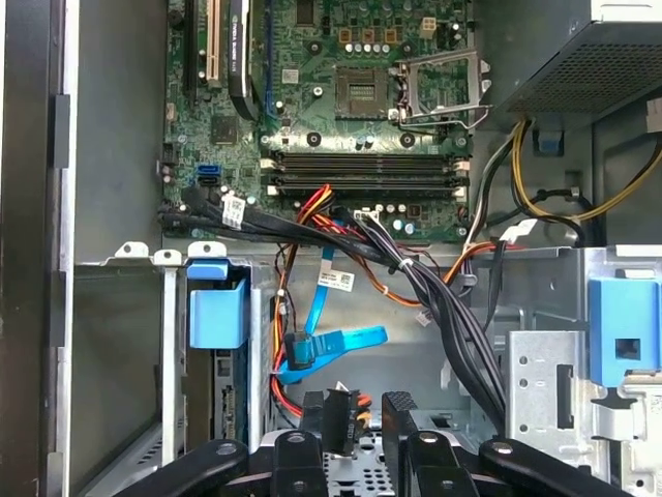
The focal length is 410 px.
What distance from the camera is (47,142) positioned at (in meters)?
0.17

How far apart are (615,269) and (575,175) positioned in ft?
0.63

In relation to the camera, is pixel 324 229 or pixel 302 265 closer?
pixel 324 229

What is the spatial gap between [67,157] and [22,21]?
0.06 metres

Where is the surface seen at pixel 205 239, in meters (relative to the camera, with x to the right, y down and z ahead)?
(-0.099, -0.011, 0.330)

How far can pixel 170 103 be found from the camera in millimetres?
327

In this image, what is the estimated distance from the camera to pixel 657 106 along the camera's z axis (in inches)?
10.29

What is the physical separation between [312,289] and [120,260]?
0.559ft

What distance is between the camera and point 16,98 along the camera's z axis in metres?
0.17

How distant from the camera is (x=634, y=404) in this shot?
179 millimetres

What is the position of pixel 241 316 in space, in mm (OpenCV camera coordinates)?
(-40, 29, 189)

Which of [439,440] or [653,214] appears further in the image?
[653,214]

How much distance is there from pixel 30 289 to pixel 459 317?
21.7 cm

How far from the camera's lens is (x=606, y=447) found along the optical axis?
0.18 m

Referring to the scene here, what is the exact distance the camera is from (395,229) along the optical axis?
323mm

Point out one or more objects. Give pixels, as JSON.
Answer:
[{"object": "blue flat disk wire", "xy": [333, 343]}]

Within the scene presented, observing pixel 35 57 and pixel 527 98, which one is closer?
pixel 35 57

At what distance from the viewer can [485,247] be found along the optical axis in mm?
297
